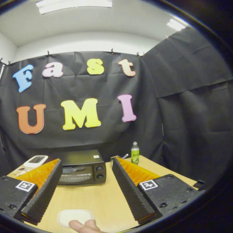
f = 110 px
**Question:** How far does the desk at (101, 197) lie from the point of view of this shot?
1: 563 mm 2: 361 mm
**Answer:** 2

**Question:** What distance separates the green bottle at (134, 153) from the camera?
1: 452 mm 2: 711 mm 3: 1120 mm 4: 1762 mm
**Answer:** 2

**Question:** Is the white box at (35, 161) set back farther from the camera than pixel (121, 44)?
1: No 2: Yes
**Answer:** 1

**Question:** Estimate how far from the lens pixel (51, 84) is.
1: 5615 mm 2: 3047 mm 3: 1653 mm 4: 897 mm
**Answer:** 4

**Question:** Say which is nearer to the lens: the toaster oven at (81, 166) or pixel (33, 67).
1: the toaster oven at (81, 166) 2: pixel (33, 67)
**Answer:** 1

